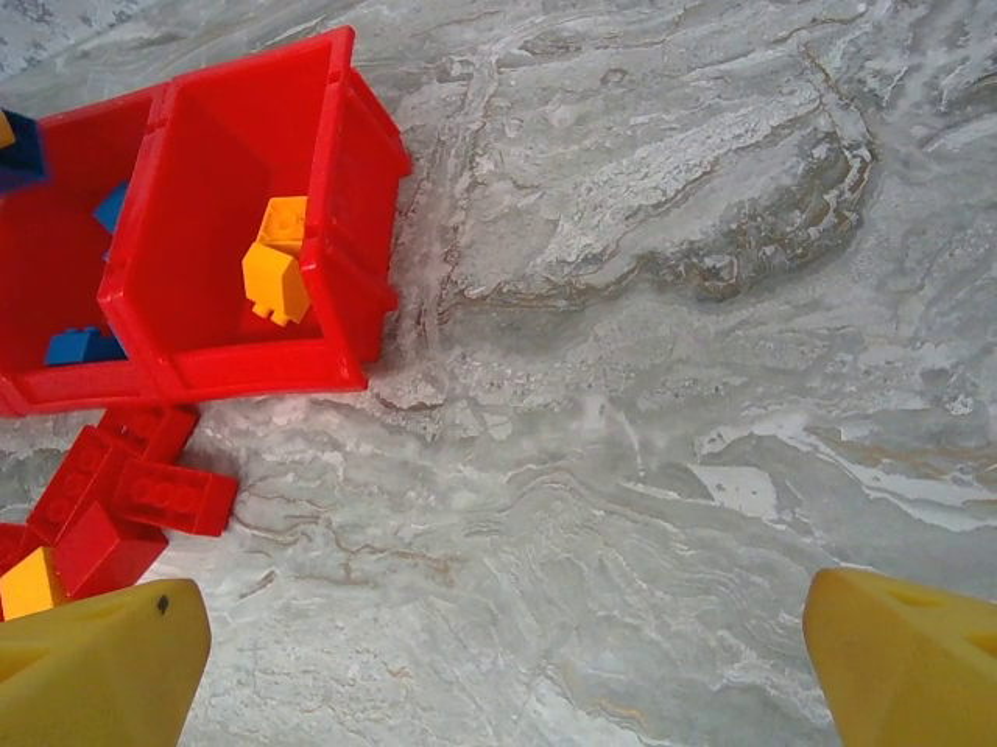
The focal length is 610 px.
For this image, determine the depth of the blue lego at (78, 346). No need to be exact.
Around 362 mm.
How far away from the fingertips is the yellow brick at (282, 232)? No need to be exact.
Around 308 mm.
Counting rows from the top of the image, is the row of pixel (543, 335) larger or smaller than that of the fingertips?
Smaller.
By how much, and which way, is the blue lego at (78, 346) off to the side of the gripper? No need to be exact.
254 mm left.
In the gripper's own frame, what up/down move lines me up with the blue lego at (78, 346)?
67 mm down.
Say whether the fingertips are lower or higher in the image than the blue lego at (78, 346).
Lower.
